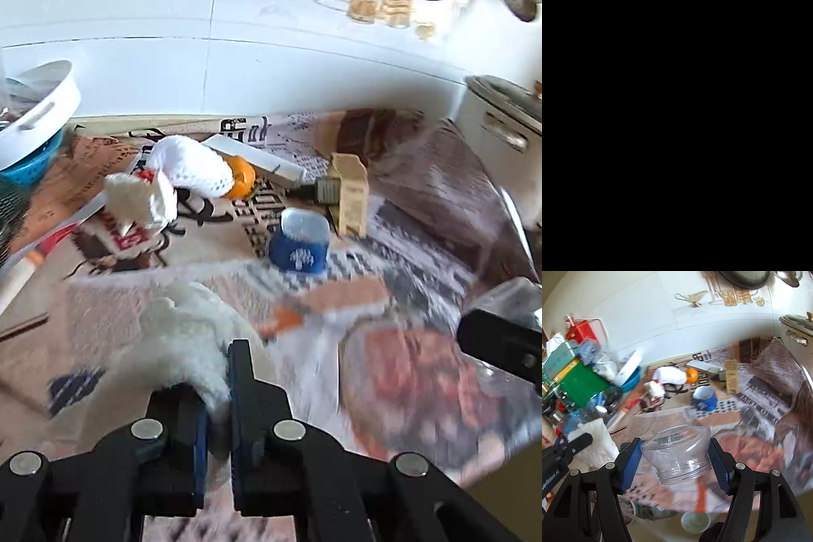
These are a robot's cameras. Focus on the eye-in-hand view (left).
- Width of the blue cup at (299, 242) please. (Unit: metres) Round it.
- About 0.06 m
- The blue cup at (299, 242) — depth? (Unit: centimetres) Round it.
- About 39 cm
